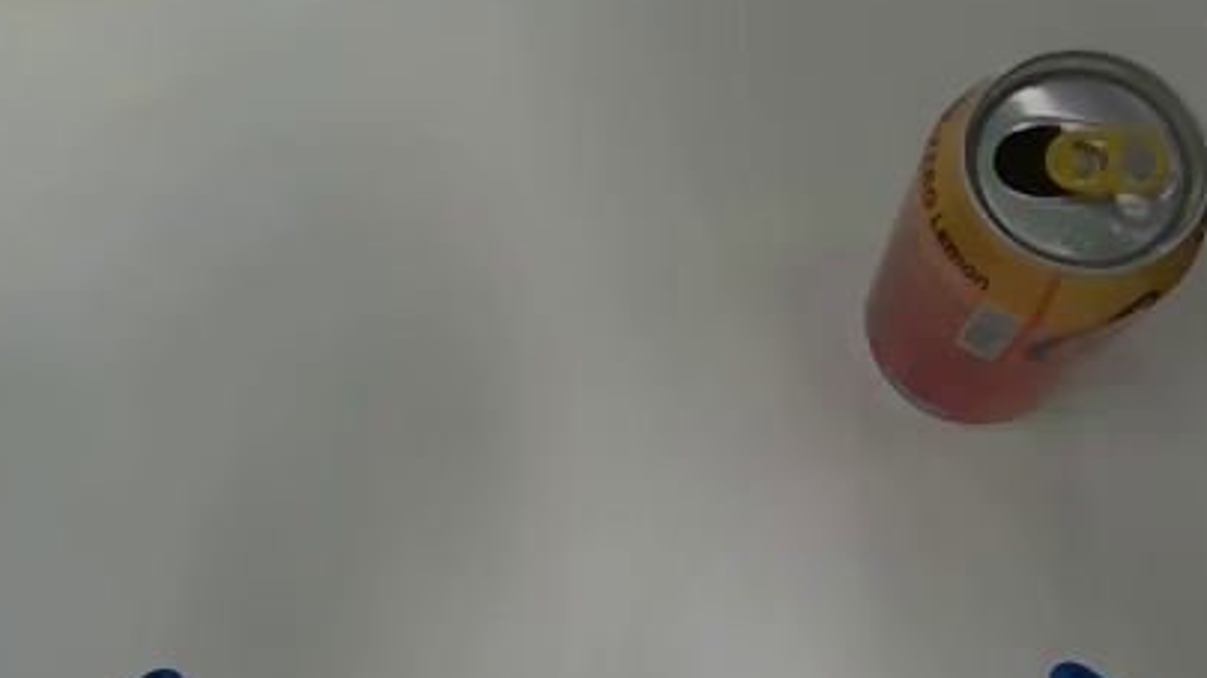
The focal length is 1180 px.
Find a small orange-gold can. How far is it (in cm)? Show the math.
Location: (1038, 243)
Edges: (937, 123), (1109, 330)
Size in the image = sqrt((1109 - 937)^2 + (330 - 123)^2) = 269 px
Actual size: about 6.2 cm
Distance = focal length * actual size / size in the image = 1180 * 6.2 / 269 = 27.2 cm
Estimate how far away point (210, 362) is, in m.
0.39
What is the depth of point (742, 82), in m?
0.41
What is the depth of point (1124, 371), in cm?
37.1
